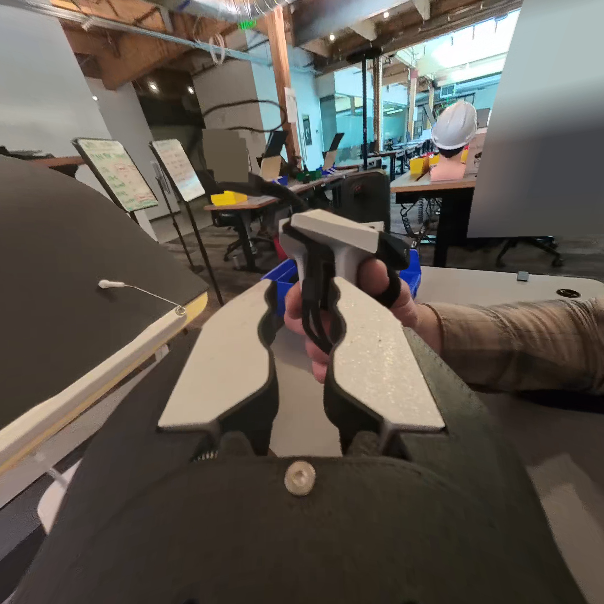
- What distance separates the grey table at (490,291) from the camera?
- 0.55 m.
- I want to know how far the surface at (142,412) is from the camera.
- 0.06 m.
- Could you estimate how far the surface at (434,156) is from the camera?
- 1.89 m.
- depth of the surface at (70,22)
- 3.85 m.
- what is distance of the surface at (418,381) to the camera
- 0.07 m.
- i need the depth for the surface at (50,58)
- 3.09 m.
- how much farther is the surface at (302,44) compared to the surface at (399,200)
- 1.86 m.
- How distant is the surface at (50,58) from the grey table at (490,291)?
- 5.21 m.
